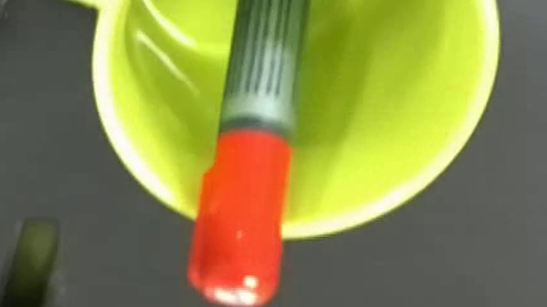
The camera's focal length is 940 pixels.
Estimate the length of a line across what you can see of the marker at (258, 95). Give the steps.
Physical size ≈ 1.7 cm
Endpoints: (224, 92), (296, 100)
Size in pixels = √((296 - 224)² + (100 - 92)²) = 72 px
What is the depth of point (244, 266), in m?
0.192
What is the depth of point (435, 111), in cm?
21.5
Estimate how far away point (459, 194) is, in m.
0.332
